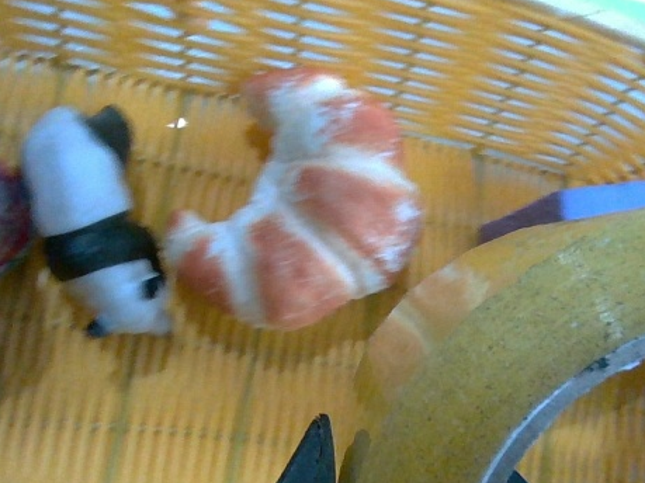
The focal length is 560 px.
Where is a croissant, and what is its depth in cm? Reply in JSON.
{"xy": [325, 233], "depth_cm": 18.7}
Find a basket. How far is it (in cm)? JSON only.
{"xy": [77, 479], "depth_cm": 20.6}
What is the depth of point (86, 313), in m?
0.21
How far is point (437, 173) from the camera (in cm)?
25.1
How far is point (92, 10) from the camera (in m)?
0.20
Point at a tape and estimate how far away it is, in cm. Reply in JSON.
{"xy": [550, 309], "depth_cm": 6.9}
